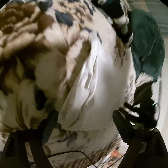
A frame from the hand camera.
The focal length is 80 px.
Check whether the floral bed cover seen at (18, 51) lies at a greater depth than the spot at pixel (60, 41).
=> No.
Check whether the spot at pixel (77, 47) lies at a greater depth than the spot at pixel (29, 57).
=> Yes.
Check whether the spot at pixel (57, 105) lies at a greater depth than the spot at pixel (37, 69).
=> Yes.
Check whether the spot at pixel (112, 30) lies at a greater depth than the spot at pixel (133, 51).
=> No.
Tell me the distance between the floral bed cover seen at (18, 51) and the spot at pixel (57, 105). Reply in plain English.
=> My estimate is 0.113 m.
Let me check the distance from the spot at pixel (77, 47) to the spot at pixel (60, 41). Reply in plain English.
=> I get 0.043 m.
